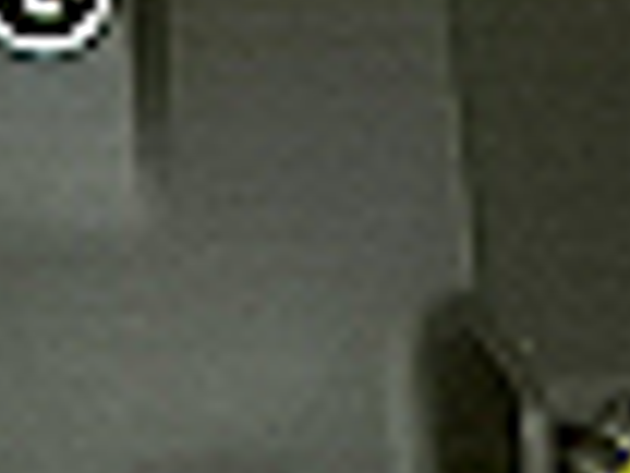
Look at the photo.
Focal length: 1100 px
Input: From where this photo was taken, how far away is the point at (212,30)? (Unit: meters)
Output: Depth: 0.472 m.
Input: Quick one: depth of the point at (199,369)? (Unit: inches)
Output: 16.9 in.
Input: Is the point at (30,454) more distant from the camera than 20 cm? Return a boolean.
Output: true
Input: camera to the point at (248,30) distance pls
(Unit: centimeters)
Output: Roughly 47.6 cm from the viewpoint.
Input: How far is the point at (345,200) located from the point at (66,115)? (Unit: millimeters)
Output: It comes to 119 mm.
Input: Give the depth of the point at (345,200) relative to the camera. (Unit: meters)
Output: 0.462 m.
